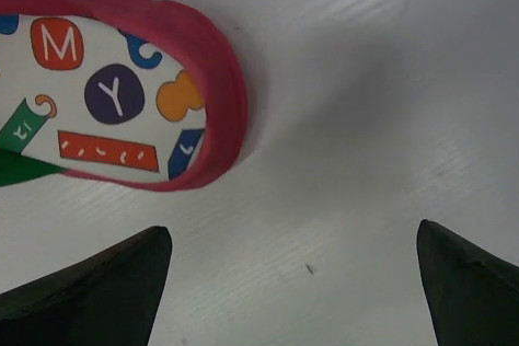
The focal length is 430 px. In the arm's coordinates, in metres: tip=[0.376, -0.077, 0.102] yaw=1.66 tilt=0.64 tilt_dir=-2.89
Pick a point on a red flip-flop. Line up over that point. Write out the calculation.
Red flip-flop: at (88, 80)
Spot straight below the gripper: (315, 181)
Gap right in the image ≈ -0.088 m
Gap up in the image ≈ 0.052 m
Image right, in the arm's axes = (cos(yaw), sin(yaw)) = (cos(1.66), sin(1.66)) = (-0.089, 0.996)
Image up, in the arm's axes = (-sin(yaw), cos(yaw)) = (-0.996, -0.089)
Move = gap right × image right + gap up × image up = -0.088 × (-0.089, 0.996) + 0.052 × (-0.996, -0.089) = (-0.044, -0.092) m
Goal = tip + move = (0.376, -0.077) + (-0.044, -0.092) = (0.332, -0.169) m
Distance to move = √((-0.044)² + (-0.092)²) = 0.102 m
Lined up already (within 0.02 m)? 0.102 ≥ 0.02, so no
